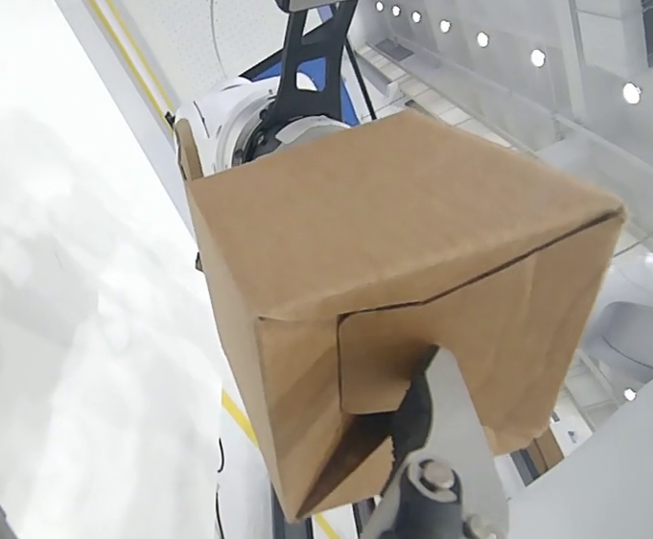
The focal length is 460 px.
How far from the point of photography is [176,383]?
18.86 inches

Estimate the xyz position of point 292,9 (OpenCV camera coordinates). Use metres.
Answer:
(-0.014, -0.106, 0.202)

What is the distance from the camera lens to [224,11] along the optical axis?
2663 mm

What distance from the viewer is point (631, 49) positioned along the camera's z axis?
4777 mm

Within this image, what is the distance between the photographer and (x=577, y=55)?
5297 millimetres

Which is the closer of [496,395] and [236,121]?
[496,395]

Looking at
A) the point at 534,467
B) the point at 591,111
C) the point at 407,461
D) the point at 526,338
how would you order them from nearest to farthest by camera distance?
1. the point at 407,461
2. the point at 526,338
3. the point at 534,467
4. the point at 591,111

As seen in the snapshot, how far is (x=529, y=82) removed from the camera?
603.3cm

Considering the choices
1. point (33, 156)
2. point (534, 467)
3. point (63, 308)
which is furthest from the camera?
point (534, 467)

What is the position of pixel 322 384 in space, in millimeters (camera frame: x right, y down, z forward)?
(-1, 26, 107)

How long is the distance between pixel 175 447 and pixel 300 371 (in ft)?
1.250

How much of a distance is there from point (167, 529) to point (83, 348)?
0.564 ft

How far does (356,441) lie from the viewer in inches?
4.96

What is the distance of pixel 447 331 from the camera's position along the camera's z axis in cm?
11.4

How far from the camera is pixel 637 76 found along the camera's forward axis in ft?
15.878

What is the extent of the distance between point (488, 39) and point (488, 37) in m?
0.022

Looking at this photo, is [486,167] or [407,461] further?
[486,167]

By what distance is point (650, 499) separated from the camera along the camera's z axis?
40.3 cm

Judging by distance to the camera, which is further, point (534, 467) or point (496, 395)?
point (534, 467)

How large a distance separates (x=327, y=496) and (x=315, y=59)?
23.8 cm

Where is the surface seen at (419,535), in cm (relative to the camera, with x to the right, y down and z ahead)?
(1.6, 4.3, 7.7)

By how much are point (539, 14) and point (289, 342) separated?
631.1 cm

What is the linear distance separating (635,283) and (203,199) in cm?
58.6
